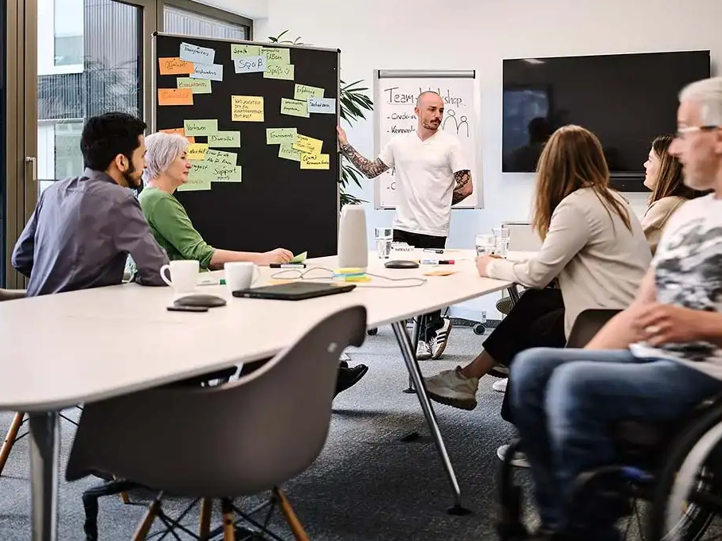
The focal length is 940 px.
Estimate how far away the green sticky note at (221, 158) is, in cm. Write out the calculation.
Edge pixels: (206, 154), (237, 160)
Real size ≈ 14.9 cm
Size in the image = √((237 - 206)² + (160 - 154)²) = 32 px
Depth = focal length · real size / size in the image = 940 · 14.9 / 32 = 437.7 cm
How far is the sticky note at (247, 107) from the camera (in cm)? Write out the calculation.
Edge pixels: (231, 108), (263, 108)
Real size ≈ 16.0 cm
Size in the image = 263 - 231 = 32 px
Depth = focal length · real size / size in the image = 940 · 16.0 / 32 = 470.0 cm
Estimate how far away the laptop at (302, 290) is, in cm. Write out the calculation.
Edge pixels: (235, 291), (352, 290)
Real size ≈ 32.3 cm
Size in the image = √((352 - 235)² + (291 - 290)²) = 117 px
Depth = focal length · real size / size in the image = 940 · 32.3 / 117 = 259.5 cm
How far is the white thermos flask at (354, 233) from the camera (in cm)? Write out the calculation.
Edge pixels: (353, 204), (353, 268)
Real size ≈ 22.5 cm
Size in the image = 268 - 204 = 64 px
Depth = focal length · real size / size in the image = 940 · 22.5 / 64 = 330.5 cm
